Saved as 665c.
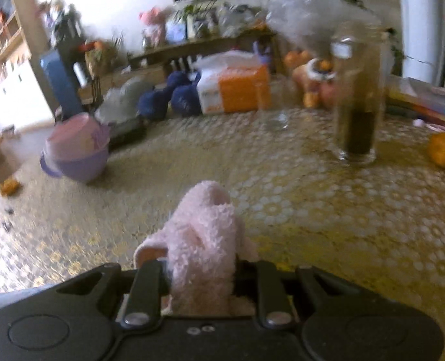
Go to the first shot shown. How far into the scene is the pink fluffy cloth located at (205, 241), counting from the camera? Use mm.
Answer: 103
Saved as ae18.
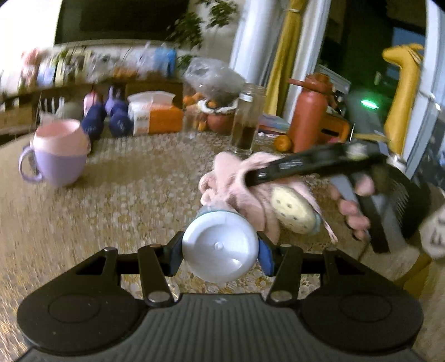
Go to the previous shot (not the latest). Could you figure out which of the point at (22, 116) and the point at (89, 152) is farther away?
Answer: point at (22, 116)
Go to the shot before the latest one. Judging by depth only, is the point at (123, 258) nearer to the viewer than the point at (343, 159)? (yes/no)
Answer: Yes
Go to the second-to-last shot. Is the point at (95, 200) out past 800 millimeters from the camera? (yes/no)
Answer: No
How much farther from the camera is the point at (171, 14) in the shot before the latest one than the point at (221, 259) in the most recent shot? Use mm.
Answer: 1513
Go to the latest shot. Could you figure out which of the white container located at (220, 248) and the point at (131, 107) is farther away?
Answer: point at (131, 107)
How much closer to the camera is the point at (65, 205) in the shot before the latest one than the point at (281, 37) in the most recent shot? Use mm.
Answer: 999
